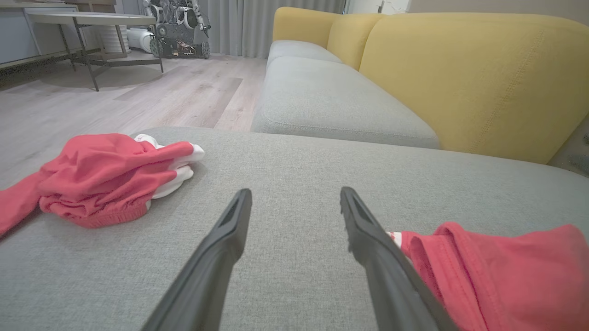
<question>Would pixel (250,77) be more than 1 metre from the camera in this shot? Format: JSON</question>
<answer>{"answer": true}</answer>
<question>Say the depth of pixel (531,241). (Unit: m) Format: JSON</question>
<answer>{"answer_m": 0.19}</answer>
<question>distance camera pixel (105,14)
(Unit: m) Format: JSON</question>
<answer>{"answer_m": 1.66}</answer>
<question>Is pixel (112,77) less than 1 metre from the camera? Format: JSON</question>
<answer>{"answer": false}</answer>
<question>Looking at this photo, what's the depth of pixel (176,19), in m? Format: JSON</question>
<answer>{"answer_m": 2.76}</answer>
